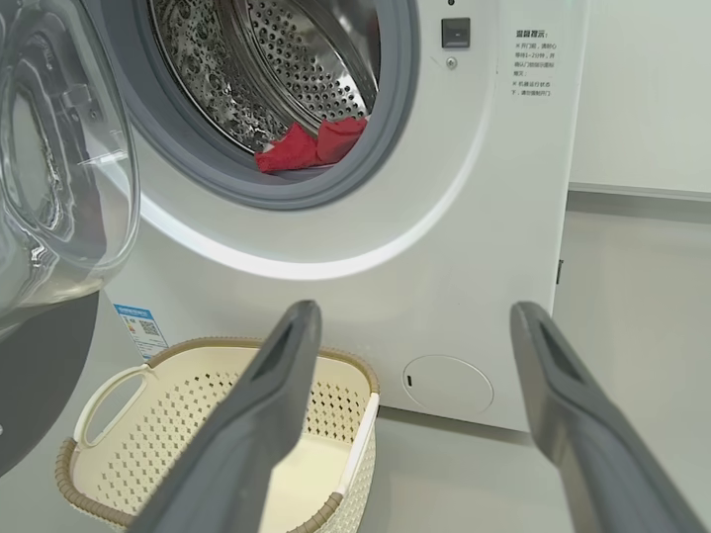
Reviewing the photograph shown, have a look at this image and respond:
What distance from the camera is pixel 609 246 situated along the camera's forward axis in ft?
2.86

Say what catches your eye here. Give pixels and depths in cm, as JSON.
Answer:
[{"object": "blue label", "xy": [140, 328], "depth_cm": 65.9}, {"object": "printed block", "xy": [535, 64], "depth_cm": 33.4}]

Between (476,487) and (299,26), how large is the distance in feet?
2.24

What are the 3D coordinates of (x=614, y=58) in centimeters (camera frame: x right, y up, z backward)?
(43.3, 34.9, -79.7)

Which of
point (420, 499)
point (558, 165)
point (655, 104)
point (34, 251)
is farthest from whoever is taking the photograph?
point (655, 104)

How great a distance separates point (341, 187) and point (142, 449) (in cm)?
34.7

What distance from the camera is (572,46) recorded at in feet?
1.05

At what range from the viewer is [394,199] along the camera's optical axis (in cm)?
44.3

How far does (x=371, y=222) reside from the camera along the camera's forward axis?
464 millimetres

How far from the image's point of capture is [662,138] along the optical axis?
82.8 centimetres

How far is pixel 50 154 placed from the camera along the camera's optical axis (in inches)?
11.98

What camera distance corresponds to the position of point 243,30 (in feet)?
2.54

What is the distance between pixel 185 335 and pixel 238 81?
0.40 metres

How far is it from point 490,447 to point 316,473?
0.20 meters

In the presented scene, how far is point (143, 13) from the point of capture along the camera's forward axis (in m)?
0.51

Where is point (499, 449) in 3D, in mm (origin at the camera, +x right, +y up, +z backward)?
(167, -213, -534)

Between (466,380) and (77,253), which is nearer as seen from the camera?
(77,253)

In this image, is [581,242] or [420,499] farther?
[581,242]
